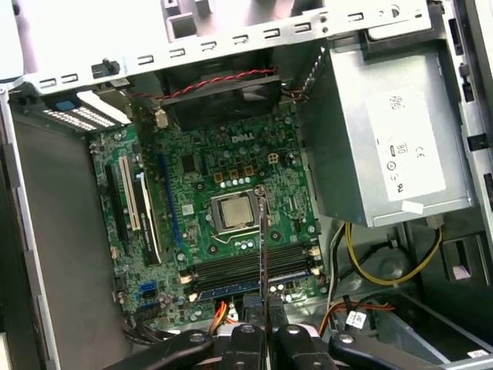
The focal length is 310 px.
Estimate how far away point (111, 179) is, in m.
0.354
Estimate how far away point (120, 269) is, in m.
0.358
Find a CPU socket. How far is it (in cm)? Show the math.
Position in the image: (235, 211)
Edges: (232, 193), (239, 231)
Span in pixels = √((239 − 232)² + (231 − 193)²) = 39 px
Real span ≈ 4.4 cm
Distance from the camera = focal length × real span ÷ span in pixels = 310 × 4.4 ÷ 39 = 35.0 cm
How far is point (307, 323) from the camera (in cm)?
36.1
